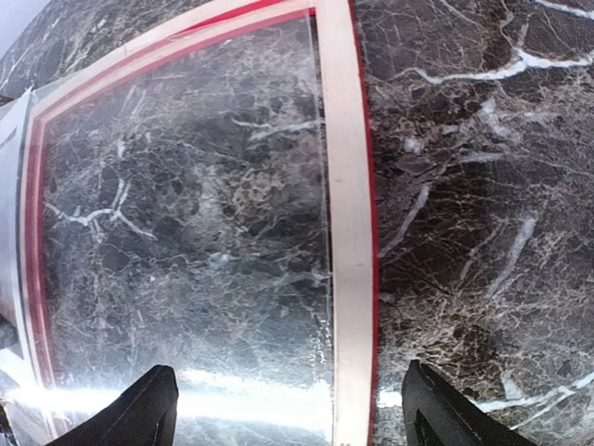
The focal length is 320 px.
Input: I'm trying to figure out if pixel x=246, y=62 or pixel x=123, y=66 is closer to the camera. Which? Tell me briefly.
Output: Pixel x=246, y=62, I think.
Input: I'm wondering how far pixel x=246, y=62 is from pixel x=123, y=66. Round it. Tell me briefly.
Output: About 5 inches.
Input: I'd like the distance from the camera to pixel x=533, y=263. Round it. Tell me briefly.
Output: 4 inches or so.
Input: Let me know the depth of pixel x=118, y=392. Round it. Tell me briefly.
Output: 8 inches or so.
Input: I'd like to know how much farther pixel x=144, y=340 is than pixel x=360, y=183 from where the camera is. Round it. Answer in a sentence.
Output: Pixel x=144, y=340 is 2 inches farther back.
